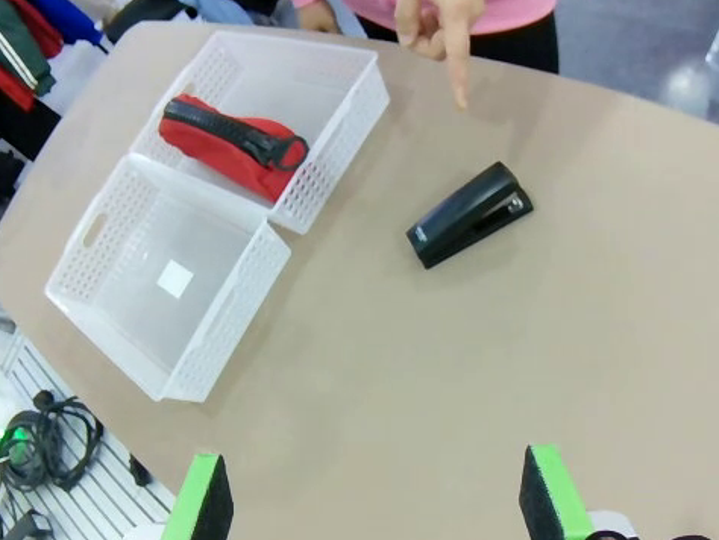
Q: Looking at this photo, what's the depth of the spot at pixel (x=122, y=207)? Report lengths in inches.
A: Approximately 27.5 inches
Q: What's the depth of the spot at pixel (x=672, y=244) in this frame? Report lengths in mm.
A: Approximately 438 millimeters
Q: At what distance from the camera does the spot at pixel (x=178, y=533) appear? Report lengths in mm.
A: Approximately 99 millimeters
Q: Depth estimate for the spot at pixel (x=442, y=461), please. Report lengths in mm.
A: Approximately 449 millimeters
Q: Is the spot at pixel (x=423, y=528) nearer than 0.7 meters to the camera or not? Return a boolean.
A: True
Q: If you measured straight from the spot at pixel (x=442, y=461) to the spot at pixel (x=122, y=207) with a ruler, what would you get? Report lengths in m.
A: Approximately 0.529 meters
